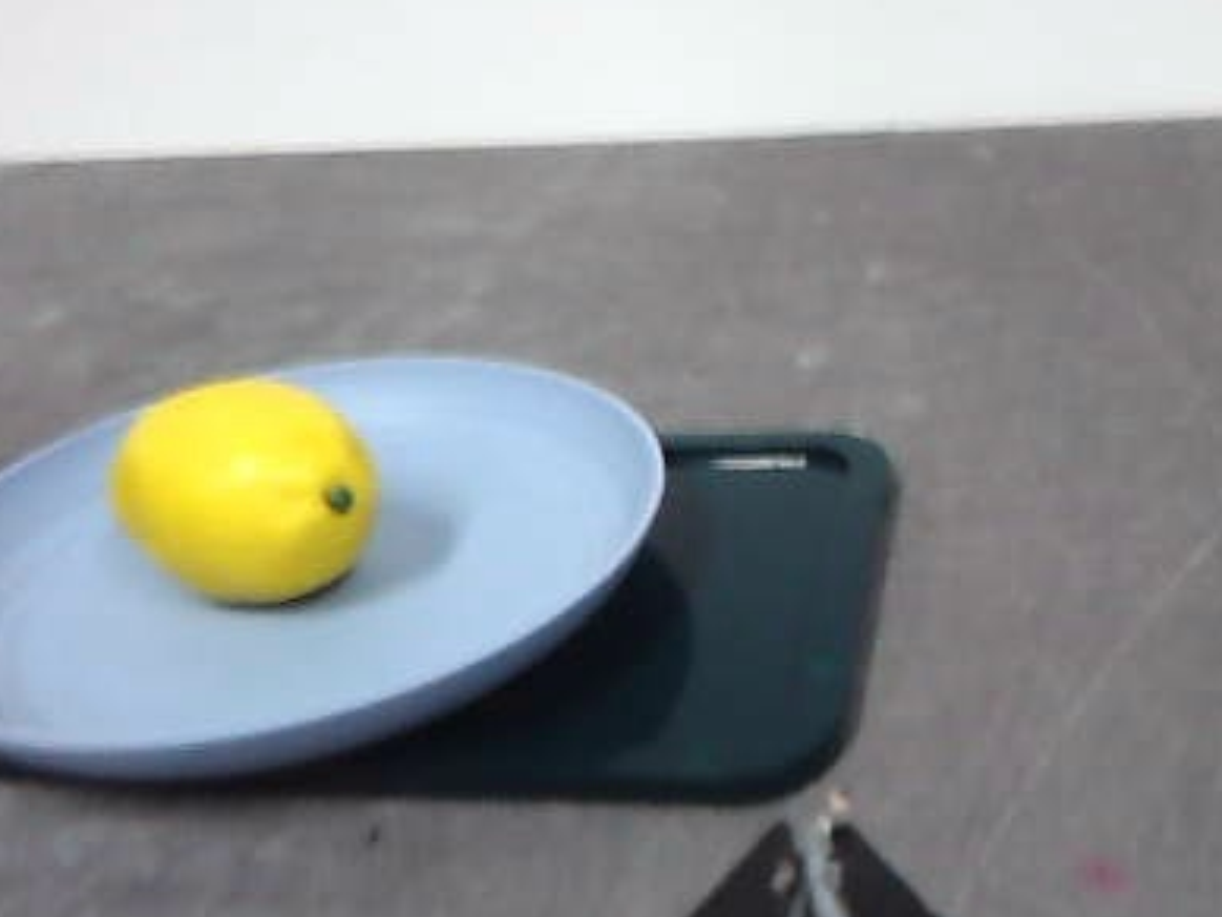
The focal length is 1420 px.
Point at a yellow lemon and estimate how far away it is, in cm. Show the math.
Position in the image: (240, 477)
Endpoints: (129, 429), (363, 546)
Size in the image = √((363 − 129)² + (546 − 429)²) = 262 px
Real size ≈ 6.6 cm
Distance = focal length × real size / size in the image = 1420 × 6.6 / 262 = 35.8 cm
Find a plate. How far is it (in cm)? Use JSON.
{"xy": [23, 628], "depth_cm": 37.0}
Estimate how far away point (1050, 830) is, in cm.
30.2
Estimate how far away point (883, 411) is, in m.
0.470
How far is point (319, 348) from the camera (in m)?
0.546
